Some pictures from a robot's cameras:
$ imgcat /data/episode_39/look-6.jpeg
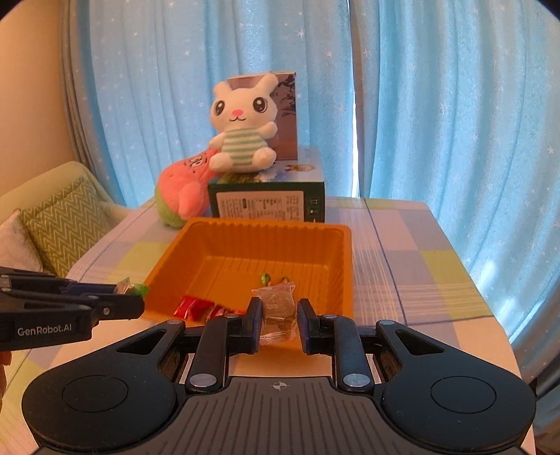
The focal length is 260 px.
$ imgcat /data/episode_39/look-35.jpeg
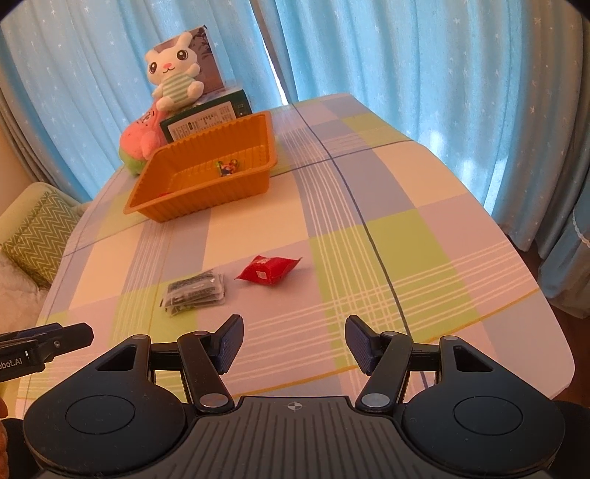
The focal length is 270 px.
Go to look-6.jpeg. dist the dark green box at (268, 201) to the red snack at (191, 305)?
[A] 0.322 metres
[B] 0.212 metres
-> [B] 0.212 metres
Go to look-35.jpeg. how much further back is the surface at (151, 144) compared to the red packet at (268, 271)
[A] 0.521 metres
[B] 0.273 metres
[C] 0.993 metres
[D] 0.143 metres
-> [B] 0.273 metres
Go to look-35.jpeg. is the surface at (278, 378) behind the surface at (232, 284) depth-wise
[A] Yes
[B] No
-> [B] No
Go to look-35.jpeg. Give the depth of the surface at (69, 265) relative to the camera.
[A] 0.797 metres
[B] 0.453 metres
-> [B] 0.453 metres
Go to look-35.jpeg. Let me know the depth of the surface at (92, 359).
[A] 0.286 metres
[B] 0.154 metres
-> [A] 0.286 metres
